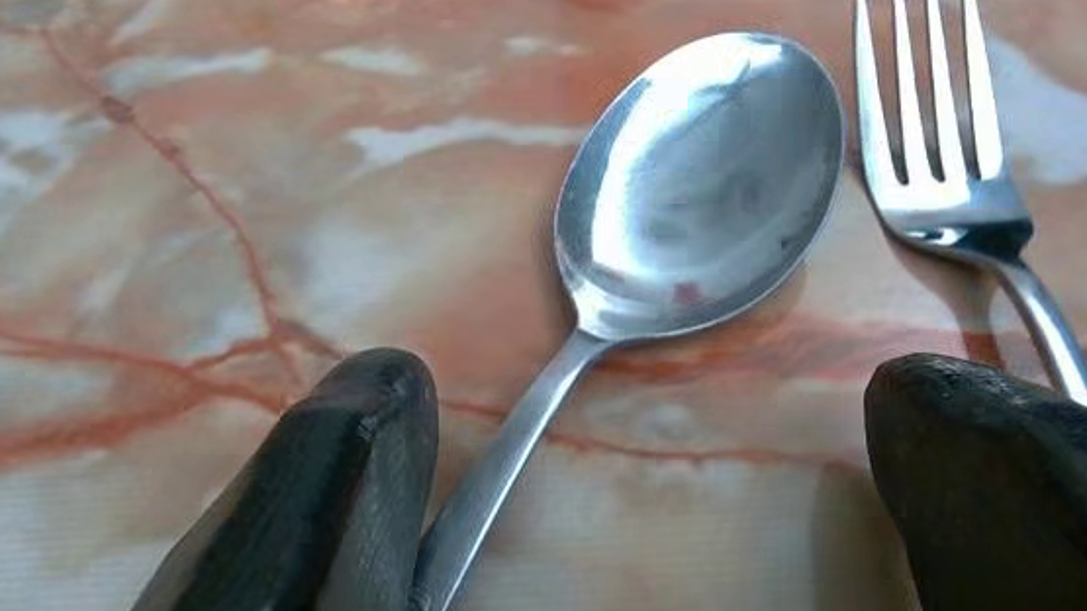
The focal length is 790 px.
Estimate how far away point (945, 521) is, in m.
0.078
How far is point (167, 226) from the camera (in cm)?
13.4
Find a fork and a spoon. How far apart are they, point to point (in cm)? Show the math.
Fork: at (964, 212), depth ≈ 12.2 cm
Spoon: at (698, 188), depth ≈ 12.3 cm
Gap across the image ≈ 4.1 cm
Depth gap = 12.3 - 12.2 = 0.1 cm
Total distance = √(gap across the image² + depth gap²) = √(4.1² + 0.1²) = 4.1 cm
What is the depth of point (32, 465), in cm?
10.9
